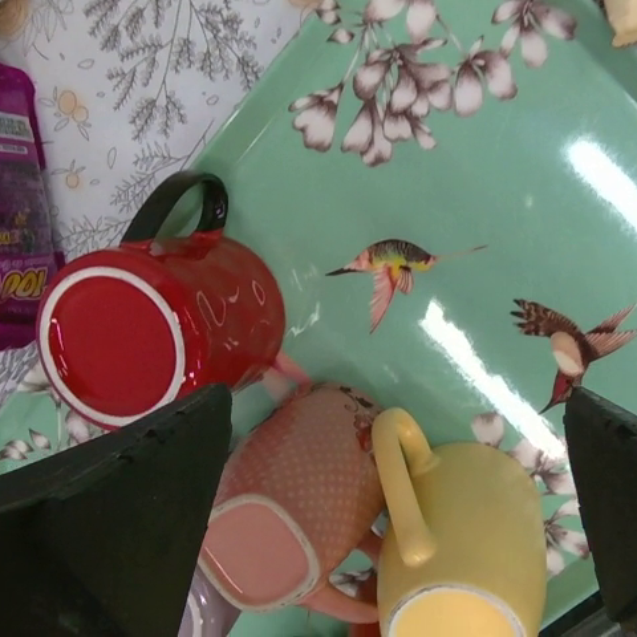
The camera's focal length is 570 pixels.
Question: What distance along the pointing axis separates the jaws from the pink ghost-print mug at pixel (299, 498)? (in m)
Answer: 0.012 meters

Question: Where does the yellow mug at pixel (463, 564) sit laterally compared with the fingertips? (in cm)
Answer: right: 2.6 centimeters

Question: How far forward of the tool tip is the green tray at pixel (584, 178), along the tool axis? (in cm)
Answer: 14.9 centimeters

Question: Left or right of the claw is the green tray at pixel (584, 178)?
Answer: right

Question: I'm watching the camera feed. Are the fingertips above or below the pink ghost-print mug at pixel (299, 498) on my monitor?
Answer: above

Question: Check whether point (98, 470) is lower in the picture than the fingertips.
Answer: yes

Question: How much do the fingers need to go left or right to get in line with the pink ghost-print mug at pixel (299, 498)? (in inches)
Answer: left: 1.5 inches

